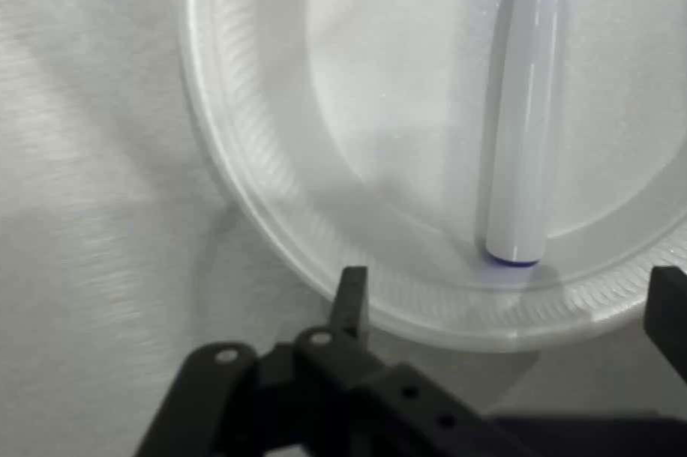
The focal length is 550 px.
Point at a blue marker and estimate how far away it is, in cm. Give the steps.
Pixel: (526, 125)
Opposite edges: (499, 101), (552, 106)
Apparent size = sqrt((552 - 499)^2 + (106 - 101)^2) = 53 px
Actual size: about 1.9 cm
Distance from the camera = focal length * actual size / apparent size = 550 * 1.9 / 53 = 19.7 cm
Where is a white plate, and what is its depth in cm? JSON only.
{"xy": [435, 324], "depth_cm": 21.4}
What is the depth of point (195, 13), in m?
0.160
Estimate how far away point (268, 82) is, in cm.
18.1
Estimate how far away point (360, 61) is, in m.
0.187
